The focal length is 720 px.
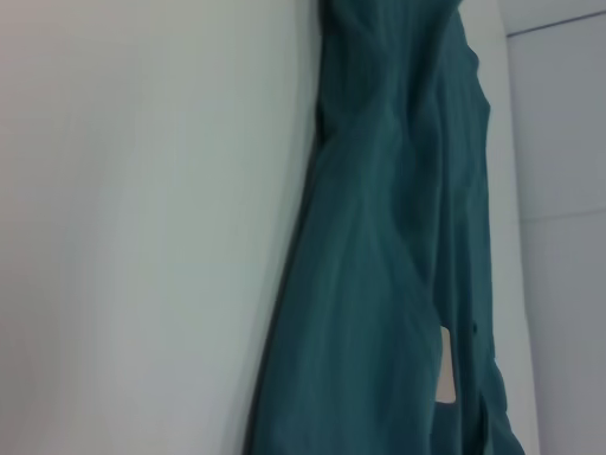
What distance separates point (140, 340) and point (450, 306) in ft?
1.074

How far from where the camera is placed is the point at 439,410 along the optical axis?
41.9cm

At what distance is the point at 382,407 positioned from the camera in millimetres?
330

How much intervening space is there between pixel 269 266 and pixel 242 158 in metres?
0.040

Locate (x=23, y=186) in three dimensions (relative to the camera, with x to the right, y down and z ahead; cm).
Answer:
(-5.8, -0.8, 14.8)

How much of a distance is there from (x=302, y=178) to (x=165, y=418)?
0.140m

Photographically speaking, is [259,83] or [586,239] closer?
[259,83]

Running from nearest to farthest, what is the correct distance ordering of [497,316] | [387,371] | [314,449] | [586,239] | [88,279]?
1. [88,279]
2. [314,449]
3. [387,371]
4. [497,316]
5. [586,239]

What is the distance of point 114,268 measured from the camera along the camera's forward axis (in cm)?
17.2

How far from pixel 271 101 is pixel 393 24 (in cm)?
24.0

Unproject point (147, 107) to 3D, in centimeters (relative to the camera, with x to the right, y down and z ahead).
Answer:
(-4.3, -3.3, 19.7)

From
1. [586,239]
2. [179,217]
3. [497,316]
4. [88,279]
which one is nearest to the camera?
[88,279]

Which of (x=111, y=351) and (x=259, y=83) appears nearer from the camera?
(x=111, y=351)

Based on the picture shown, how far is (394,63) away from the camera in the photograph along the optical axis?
1.137ft

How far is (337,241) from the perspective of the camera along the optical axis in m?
0.287

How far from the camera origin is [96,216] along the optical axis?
0.169 m

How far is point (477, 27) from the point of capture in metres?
0.961

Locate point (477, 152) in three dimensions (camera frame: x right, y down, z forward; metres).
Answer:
(0.186, -0.080, 0.785)

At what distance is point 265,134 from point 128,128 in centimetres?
9.0

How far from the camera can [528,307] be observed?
1097mm

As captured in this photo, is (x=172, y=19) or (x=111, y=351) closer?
(x=111, y=351)

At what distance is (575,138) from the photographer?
47.90 inches

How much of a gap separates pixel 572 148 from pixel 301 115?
3.293 feet
